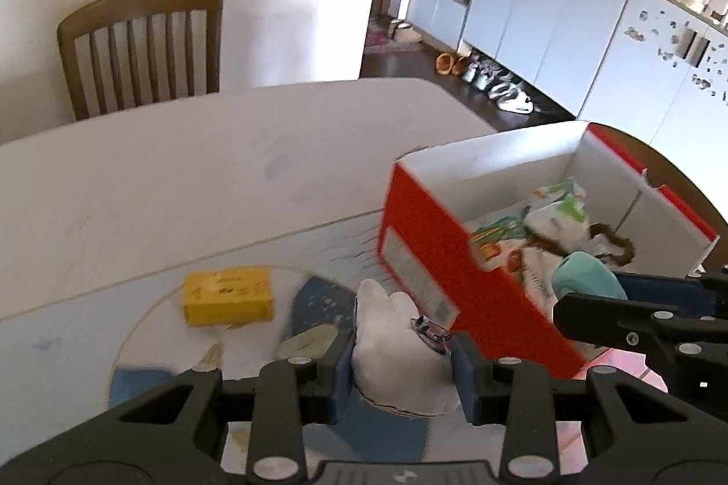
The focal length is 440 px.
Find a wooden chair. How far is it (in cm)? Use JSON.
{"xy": [142, 47], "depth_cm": 92.8}
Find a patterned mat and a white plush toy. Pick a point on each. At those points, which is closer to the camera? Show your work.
Patterned mat: at (61, 355), depth ~ 26.2 cm
White plush toy: at (394, 361), depth ~ 13.4 cm
Compare the depths: 13.4 < 26.2
Closer: white plush toy
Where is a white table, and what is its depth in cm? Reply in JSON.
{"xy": [148, 175], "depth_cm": 42.4}
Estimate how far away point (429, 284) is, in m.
0.35
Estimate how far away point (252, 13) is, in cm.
110.6
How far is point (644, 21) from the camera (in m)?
1.59
